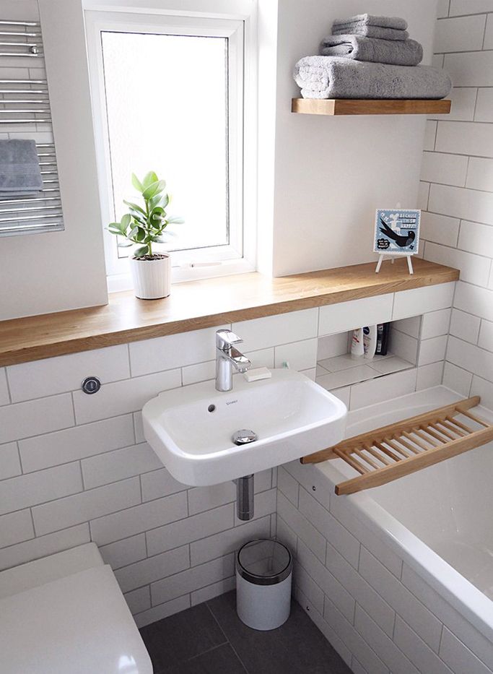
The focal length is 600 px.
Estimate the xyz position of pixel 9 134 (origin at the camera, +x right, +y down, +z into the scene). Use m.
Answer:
(-0.63, -0.54, 1.62)

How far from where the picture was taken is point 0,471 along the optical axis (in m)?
1.72

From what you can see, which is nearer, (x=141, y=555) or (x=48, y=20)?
(x=48, y=20)

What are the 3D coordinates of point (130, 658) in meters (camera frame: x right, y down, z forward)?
(-0.29, 0.79, 1.49)

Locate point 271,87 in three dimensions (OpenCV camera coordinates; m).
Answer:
(0.08, -0.84, 2.03)

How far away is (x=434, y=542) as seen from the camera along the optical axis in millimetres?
2195

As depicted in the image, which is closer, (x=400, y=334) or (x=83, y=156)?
(x=83, y=156)

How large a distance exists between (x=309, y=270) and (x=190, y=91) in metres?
0.77

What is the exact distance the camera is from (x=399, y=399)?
242 centimetres

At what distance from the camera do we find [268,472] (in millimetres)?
2268

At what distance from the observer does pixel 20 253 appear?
1.75 metres

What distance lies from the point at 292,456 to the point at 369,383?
75cm

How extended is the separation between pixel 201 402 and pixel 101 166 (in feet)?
2.78

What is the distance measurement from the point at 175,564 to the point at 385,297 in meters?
1.22

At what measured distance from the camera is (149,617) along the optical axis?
7.16 feet

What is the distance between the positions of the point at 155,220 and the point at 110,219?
0.25 m

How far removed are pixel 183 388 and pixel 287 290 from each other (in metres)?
0.51

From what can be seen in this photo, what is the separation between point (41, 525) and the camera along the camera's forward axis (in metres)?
1.84

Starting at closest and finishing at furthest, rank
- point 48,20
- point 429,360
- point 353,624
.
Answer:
point 48,20 → point 353,624 → point 429,360

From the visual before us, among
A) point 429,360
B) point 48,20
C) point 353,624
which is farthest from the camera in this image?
point 429,360

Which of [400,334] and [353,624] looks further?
[400,334]

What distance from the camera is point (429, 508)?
2.22 m

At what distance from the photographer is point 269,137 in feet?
6.84
